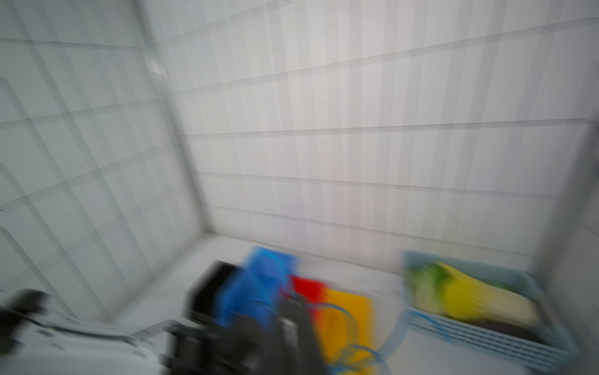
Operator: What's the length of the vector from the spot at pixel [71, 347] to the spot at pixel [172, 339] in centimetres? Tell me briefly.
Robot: ~12 cm
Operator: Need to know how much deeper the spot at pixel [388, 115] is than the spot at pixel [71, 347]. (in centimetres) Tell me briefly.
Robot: 28 cm behind.
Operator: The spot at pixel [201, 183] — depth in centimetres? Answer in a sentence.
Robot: That's 100 cm.
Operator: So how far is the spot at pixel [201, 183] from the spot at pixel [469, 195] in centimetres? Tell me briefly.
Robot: ~100 cm
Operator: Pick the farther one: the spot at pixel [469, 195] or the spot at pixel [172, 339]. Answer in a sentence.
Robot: I think the spot at pixel [469, 195].
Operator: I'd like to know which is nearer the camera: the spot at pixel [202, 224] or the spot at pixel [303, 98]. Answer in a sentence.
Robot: The spot at pixel [303, 98] is closer.
